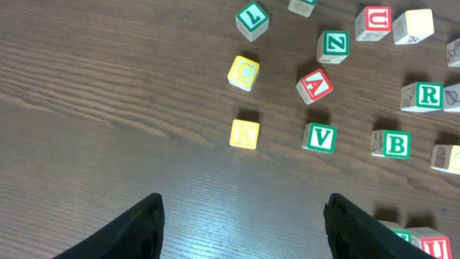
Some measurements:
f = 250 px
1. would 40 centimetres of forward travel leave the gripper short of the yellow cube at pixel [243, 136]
No.
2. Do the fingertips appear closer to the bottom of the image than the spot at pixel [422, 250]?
No.
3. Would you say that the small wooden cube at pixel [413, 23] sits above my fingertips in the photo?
Yes.
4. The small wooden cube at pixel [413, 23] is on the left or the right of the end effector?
Right.
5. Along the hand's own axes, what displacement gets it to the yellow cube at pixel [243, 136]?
Right 0.1 centimetres, down 7.1 centimetres, forward 17.8 centimetres.
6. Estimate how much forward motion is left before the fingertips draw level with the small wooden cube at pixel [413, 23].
23.9 centimetres.
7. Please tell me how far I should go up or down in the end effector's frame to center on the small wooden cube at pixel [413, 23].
Up 4.5 centimetres.
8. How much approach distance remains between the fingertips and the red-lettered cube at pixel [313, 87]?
20.5 centimetres.
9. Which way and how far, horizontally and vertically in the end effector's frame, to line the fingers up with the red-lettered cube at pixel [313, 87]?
Right 8.2 centimetres, down 2.2 centimetres.
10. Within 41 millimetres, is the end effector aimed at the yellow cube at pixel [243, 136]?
No.
